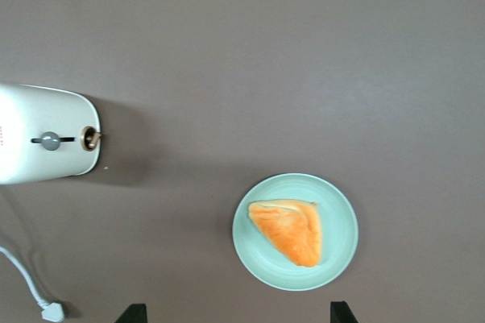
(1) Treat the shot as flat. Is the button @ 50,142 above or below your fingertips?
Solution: The button @ 50,142 appears above the fingertips in the shot.
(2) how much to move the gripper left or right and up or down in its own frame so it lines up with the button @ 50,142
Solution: It's 262 mm left and 88 mm up.
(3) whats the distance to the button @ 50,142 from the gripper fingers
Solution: Looks like 373 mm.
